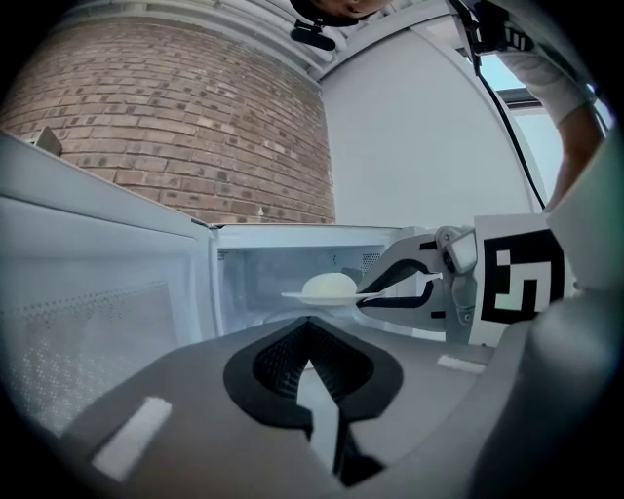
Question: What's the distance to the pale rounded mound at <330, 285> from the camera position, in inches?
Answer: 7.5

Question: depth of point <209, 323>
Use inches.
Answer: 6.2

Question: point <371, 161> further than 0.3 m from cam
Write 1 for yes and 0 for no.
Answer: 1

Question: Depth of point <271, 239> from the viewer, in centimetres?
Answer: 20.4

